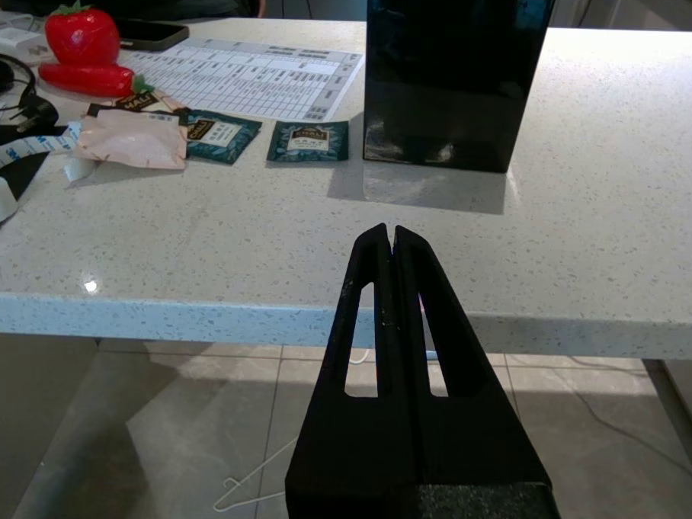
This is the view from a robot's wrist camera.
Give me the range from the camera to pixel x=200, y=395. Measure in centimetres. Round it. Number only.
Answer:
124
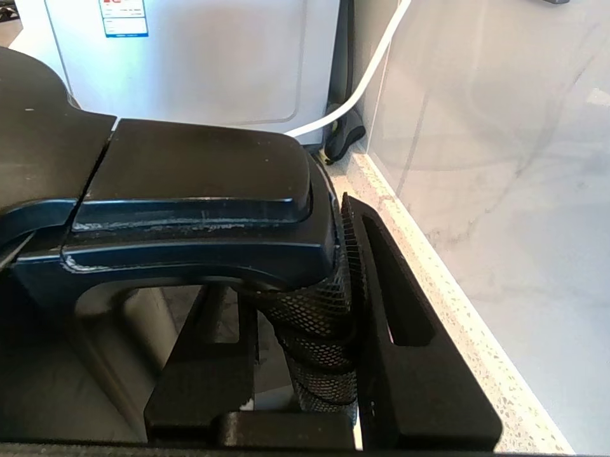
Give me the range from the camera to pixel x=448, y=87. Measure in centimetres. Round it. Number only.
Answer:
36
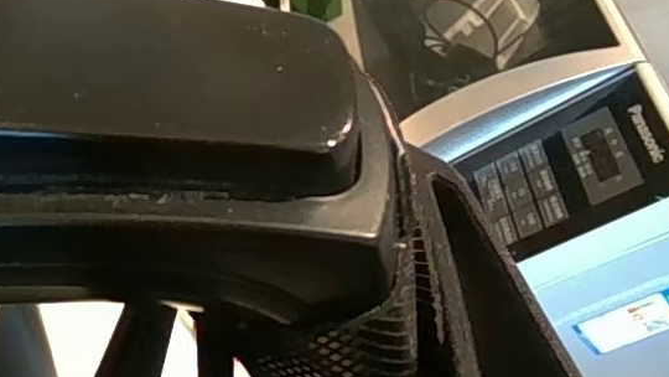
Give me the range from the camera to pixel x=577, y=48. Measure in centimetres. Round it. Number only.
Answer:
52
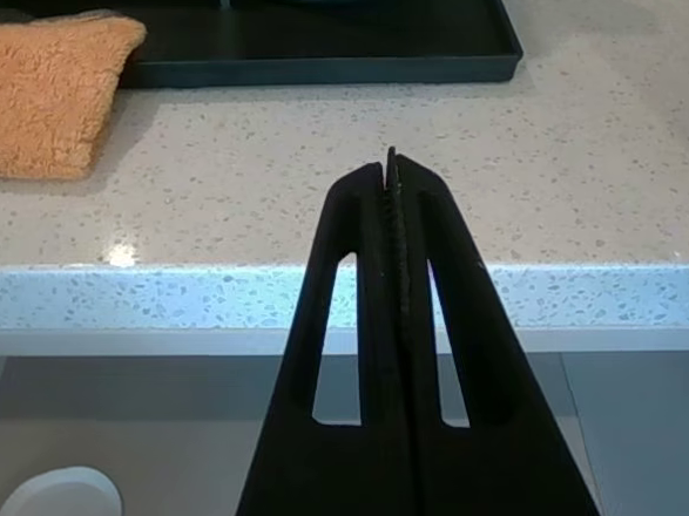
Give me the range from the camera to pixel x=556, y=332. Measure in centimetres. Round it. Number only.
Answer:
34
